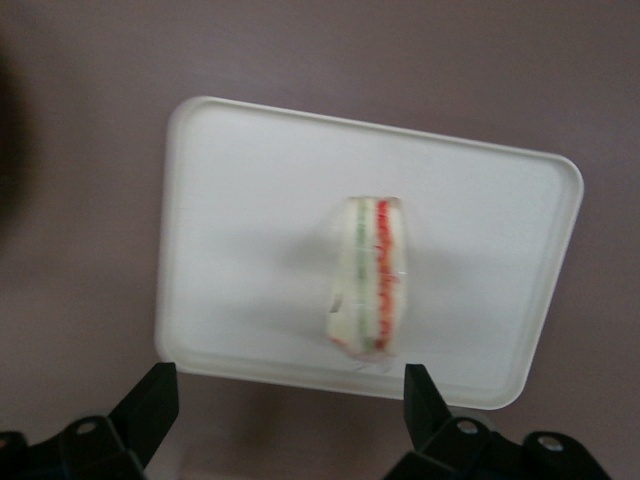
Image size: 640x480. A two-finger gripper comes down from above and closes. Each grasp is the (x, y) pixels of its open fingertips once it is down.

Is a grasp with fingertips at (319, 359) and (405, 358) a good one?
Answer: No

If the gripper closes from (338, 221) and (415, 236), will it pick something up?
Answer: No

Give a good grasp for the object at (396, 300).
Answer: [[320, 306], [410, 308]]

